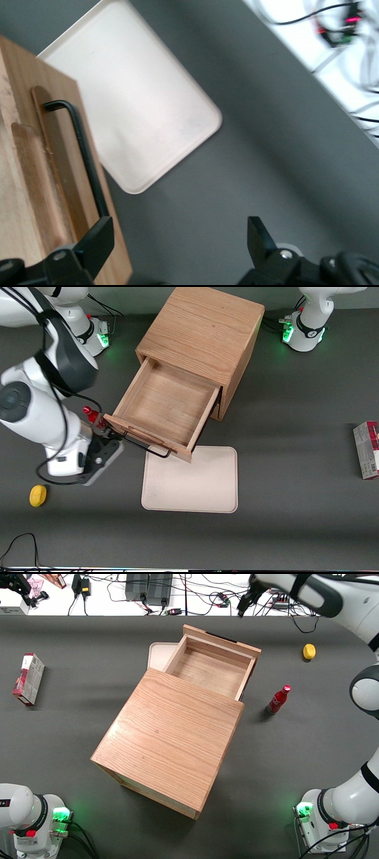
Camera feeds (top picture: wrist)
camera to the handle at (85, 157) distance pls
233 mm
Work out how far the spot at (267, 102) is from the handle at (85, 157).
403 mm
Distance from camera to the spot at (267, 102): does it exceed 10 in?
yes
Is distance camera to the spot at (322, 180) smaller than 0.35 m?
no
